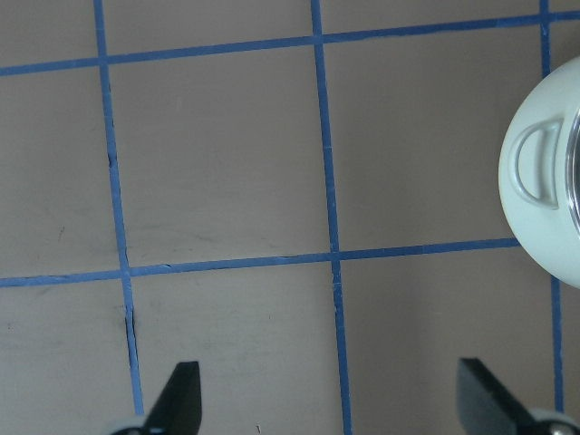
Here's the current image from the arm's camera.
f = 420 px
To face the pot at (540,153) head-on, the hand should translate 7.6 inches to the right and 3.6 inches up.
In the pointing direction, the distance still to close between the jaws and the pot is 7.7 inches.
